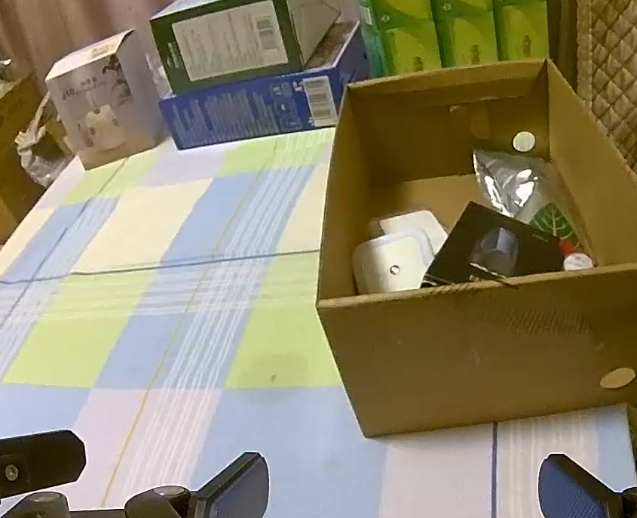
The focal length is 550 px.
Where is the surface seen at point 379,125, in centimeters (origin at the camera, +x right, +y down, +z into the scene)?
(6.1, -14.0, 58.0)

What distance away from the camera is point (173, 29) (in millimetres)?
716

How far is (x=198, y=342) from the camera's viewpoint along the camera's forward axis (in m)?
0.510

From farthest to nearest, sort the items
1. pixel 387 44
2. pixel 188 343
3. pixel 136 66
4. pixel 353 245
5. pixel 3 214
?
pixel 3 214 > pixel 136 66 > pixel 387 44 > pixel 188 343 > pixel 353 245

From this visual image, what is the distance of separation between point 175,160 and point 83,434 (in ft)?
1.548

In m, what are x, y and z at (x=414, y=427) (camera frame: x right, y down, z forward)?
(0.064, 0.113, 0.368)

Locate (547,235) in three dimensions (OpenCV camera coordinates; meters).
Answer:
(0.175, -0.021, 0.412)

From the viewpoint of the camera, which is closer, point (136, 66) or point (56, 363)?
point (56, 363)

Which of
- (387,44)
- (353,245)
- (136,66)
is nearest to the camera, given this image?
(353,245)

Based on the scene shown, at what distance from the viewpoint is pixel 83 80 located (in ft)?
2.616

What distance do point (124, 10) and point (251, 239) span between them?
1.500 m

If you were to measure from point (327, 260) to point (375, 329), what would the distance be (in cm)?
6.4

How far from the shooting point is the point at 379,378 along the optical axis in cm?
33.9

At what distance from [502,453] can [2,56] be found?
2.267 metres

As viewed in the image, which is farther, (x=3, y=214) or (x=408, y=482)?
(x=3, y=214)

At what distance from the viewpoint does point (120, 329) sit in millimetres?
554

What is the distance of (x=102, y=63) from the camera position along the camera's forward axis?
0.784m

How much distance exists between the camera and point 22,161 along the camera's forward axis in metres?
1.344

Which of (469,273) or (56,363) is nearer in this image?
(469,273)

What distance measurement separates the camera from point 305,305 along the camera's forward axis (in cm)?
51.2

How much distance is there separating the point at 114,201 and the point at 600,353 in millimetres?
677

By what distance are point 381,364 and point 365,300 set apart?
1.99 inches

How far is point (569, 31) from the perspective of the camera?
721 millimetres
